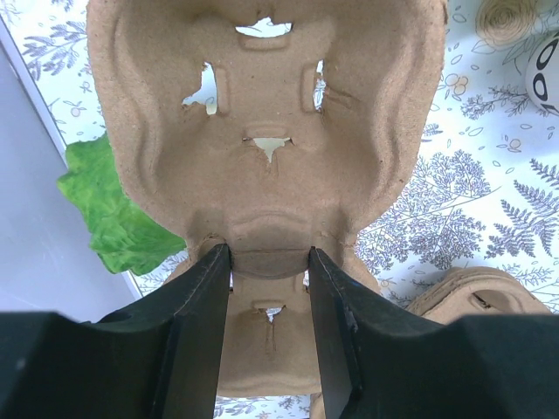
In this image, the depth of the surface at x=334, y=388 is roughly 3.4 inches.
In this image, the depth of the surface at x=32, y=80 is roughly 12.3 inches.
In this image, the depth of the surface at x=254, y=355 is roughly 6.6 inches.
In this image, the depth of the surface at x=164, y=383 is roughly 2.5 inches.
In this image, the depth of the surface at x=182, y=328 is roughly 2.9 inches.
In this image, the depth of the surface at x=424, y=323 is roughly 2.8 inches.
